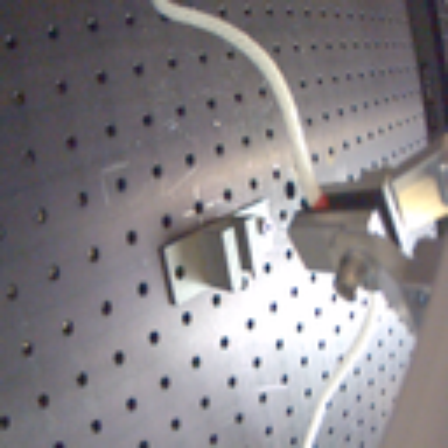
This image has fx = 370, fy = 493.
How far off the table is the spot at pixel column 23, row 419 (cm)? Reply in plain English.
Its height is 0 cm.
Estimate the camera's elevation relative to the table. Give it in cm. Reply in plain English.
It's 20 cm up.
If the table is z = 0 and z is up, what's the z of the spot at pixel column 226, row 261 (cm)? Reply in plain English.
It's 3 cm up.
